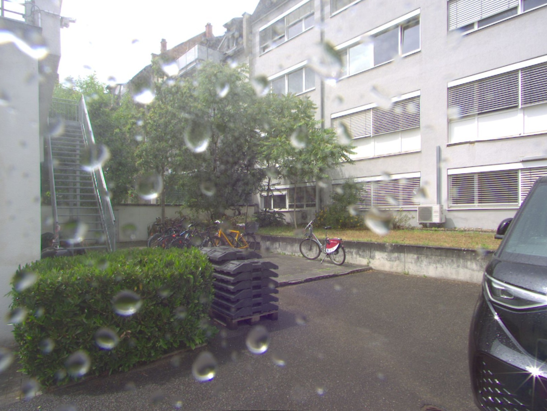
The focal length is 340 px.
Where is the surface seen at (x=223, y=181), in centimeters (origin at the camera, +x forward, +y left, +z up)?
(1385, 205, 95)

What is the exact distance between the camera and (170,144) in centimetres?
1326

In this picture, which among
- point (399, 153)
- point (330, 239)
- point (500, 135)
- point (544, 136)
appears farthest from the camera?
point (399, 153)

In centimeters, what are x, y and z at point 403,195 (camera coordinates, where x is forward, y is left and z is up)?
(1406, -537, 40)

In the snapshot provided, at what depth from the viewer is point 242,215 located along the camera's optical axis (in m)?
18.7

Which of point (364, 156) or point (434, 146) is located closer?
point (434, 146)

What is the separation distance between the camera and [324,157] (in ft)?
41.2

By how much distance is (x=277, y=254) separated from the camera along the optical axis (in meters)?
11.1

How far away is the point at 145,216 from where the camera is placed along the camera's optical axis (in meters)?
16.3

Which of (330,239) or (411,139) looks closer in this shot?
(330,239)

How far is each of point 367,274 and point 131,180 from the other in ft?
38.5

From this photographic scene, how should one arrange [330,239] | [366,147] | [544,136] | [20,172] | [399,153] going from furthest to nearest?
[366,147], [399,153], [544,136], [330,239], [20,172]

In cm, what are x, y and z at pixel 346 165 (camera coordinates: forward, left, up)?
(1583, -339, 178)

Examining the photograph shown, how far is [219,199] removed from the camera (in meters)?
14.2

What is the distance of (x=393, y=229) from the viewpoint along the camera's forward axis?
12.8 meters

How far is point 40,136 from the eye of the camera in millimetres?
4399

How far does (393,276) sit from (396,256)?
22.2 inches

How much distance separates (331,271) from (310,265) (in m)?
0.96

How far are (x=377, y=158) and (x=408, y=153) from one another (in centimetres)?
134

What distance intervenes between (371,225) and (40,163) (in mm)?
12713

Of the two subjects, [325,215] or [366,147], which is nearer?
[325,215]

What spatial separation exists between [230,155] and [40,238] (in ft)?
36.3

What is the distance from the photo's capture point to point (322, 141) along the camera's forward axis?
13.0 m
